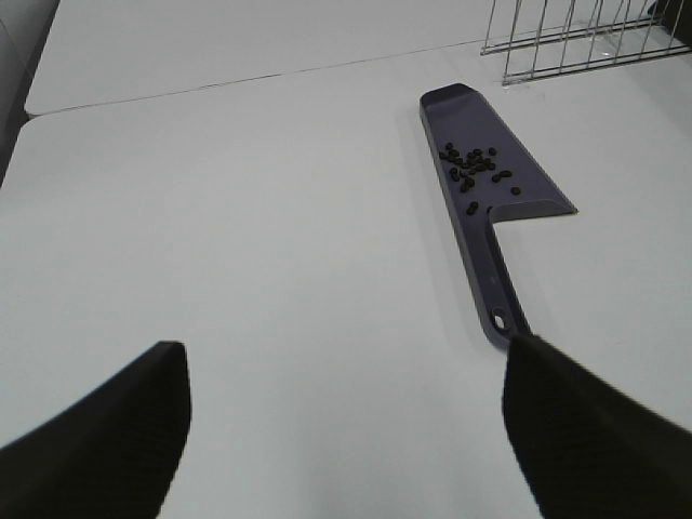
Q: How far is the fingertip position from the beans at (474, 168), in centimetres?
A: 41.7 centimeters.
